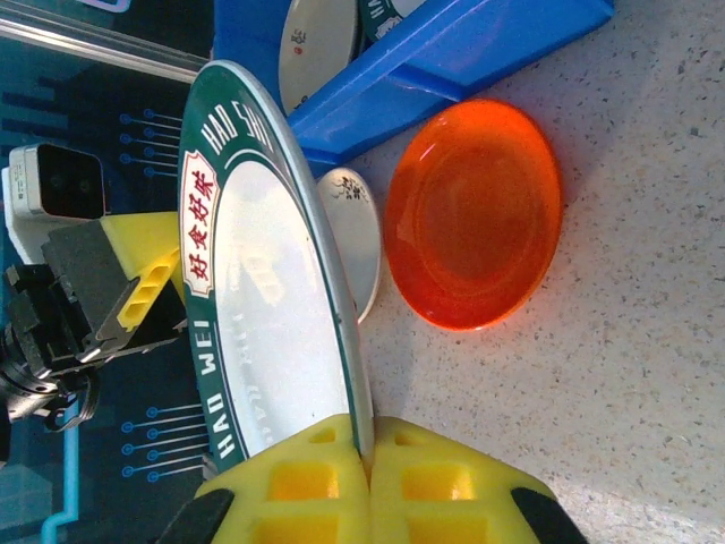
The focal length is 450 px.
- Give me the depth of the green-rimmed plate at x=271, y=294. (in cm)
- Approximately 16.3 cm
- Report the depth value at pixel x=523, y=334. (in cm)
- Approximately 27.3 cm
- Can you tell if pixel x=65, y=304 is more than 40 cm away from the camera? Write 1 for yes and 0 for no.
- 0
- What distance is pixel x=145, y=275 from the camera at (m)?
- Approximately 0.212 m
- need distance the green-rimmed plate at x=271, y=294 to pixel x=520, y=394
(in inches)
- Approximately 7.2 in
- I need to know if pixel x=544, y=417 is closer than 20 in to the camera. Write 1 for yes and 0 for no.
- 1
